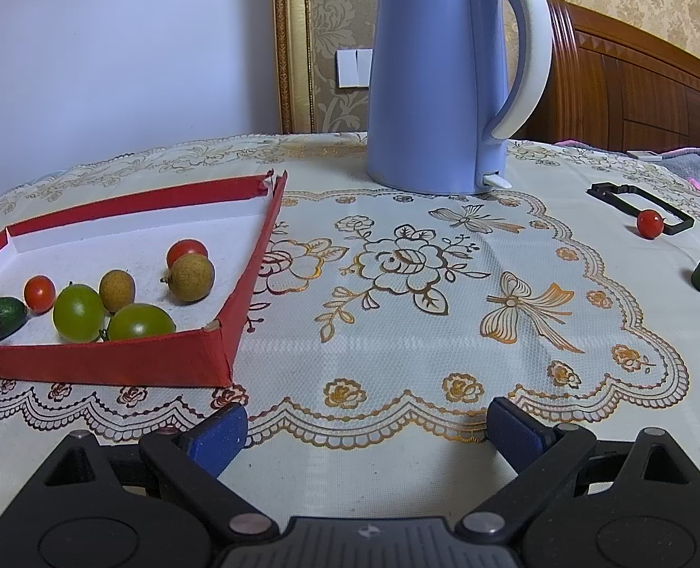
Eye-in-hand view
1. Please compute the straight-line distance between the surface at (536,294) and the surface at (97,473). [cm] Answer in JSON.
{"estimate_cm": 23.0}
2. How far off is the blue kettle seen at (443,72) from whoever took this picture in cm? Answer in JSON.
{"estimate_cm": 30.3}
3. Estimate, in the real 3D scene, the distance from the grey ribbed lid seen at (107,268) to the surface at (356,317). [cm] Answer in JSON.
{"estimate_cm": null}
4. Which is closer: the cherry tomato seen at (650,222), the surface at (517,398)? Answer in JSON.
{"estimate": "surface at (517,398)"}
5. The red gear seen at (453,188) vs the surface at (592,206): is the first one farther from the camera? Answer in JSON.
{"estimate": null}
